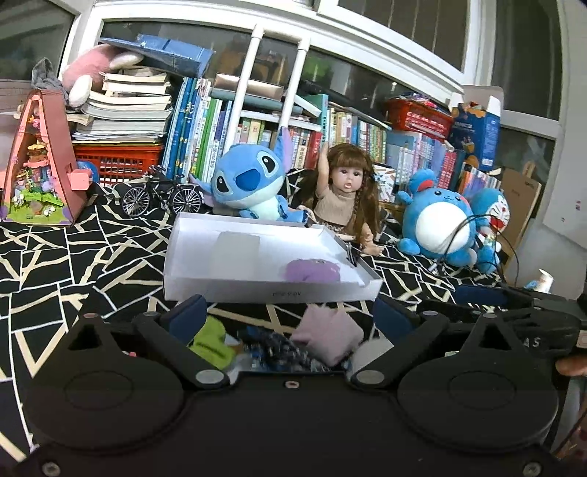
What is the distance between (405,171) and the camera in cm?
74.0

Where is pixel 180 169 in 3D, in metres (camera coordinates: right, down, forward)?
(-0.243, -0.135, 0.555)

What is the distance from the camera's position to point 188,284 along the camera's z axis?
0.964ft

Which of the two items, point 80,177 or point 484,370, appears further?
point 80,177

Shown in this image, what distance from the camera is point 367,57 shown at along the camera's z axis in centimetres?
74.5

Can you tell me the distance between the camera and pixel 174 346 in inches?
2.80

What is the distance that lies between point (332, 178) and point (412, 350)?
0.550 meters

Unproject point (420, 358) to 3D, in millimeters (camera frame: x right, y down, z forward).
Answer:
(37, 37, 67)

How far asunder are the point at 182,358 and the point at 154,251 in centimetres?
37.2

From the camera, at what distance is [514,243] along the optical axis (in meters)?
0.706

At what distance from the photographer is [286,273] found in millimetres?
383

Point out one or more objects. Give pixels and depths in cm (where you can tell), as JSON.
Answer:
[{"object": "white box", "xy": [205, 284], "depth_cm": 30.0}, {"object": "round blue plush", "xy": [440, 224], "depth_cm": 59.7}, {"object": "purple soft toy", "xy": [311, 269], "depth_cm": 37.9}, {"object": "black-and-cream patterned cloth", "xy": [72, 257], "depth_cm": 30.0}, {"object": "toy bicycle", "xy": [160, 196], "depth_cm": 52.1}, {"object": "pink toy house", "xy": [40, 161]}]

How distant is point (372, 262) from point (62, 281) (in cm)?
54.8

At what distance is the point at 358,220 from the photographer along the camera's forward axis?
23.98 inches

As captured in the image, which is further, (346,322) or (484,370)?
(346,322)

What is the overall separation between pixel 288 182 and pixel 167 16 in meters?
0.626

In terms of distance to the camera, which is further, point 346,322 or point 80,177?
point 80,177

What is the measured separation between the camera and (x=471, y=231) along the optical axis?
1.949 ft
